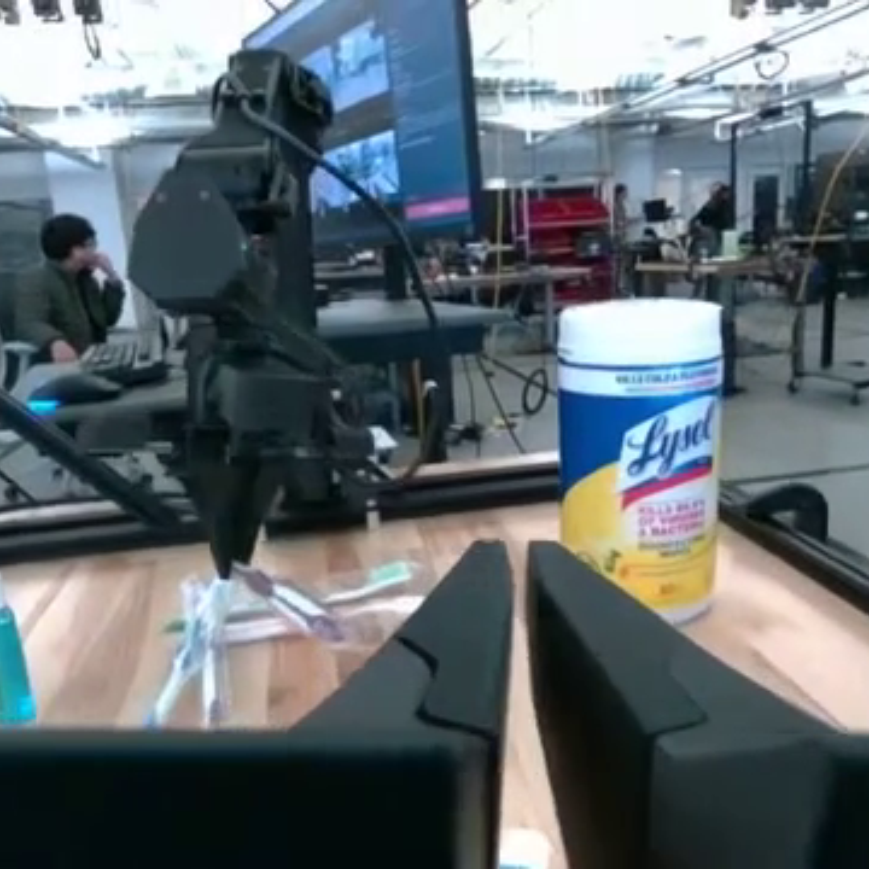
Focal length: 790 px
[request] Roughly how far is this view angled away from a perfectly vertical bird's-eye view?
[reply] 74 deg
